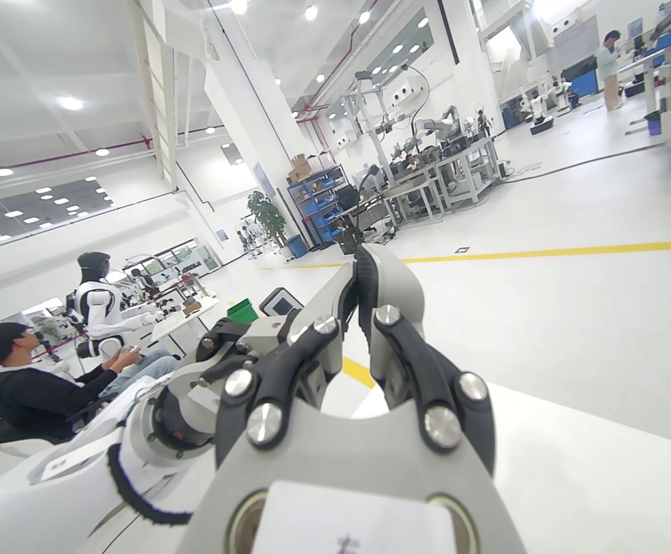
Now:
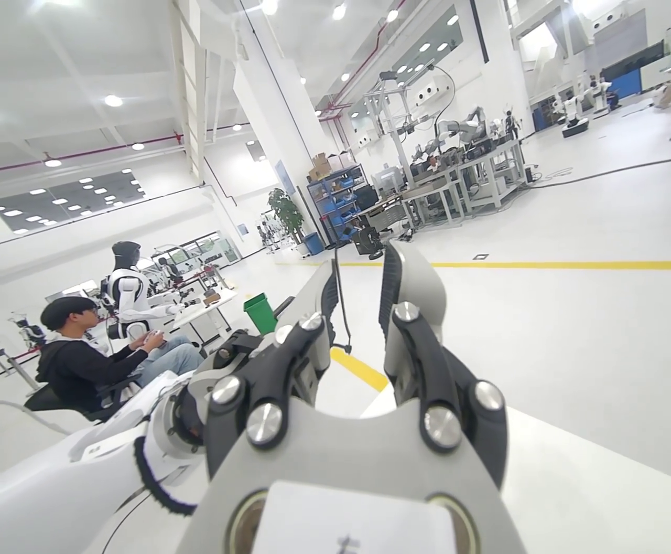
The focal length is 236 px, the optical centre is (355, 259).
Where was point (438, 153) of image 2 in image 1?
[416, 152]
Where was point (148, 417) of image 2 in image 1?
[123, 423]
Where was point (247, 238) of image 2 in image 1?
[227, 244]
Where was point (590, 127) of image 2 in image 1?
[555, 124]
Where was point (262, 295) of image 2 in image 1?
[246, 301]
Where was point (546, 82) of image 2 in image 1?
[513, 82]
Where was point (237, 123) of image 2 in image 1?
[211, 125]
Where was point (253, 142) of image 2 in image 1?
[228, 145]
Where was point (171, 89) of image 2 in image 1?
[136, 91]
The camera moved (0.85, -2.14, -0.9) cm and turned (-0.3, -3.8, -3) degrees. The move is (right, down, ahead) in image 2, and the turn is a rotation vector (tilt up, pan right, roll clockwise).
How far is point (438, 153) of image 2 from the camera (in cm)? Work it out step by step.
Same point in image 1: (416, 152)
Lens distortion: small
Without the rotation = (416, 152) rotated by (0.3, 3.8, 3) degrees = (439, 152)
Shift in x = 439 - 438 = 1 px, too small to triangulate
Depth by eye ≈ 400.4 cm
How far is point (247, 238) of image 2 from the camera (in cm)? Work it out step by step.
Same point in image 1: (227, 244)
Lens distortion: small
Without the rotation = (227, 244) rotated by (0.3, 3.8, 3) degrees = (247, 237)
Shift in y = 237 - 238 = -1 px, too small to triangulate
Depth by eye ≈ 740.3 cm
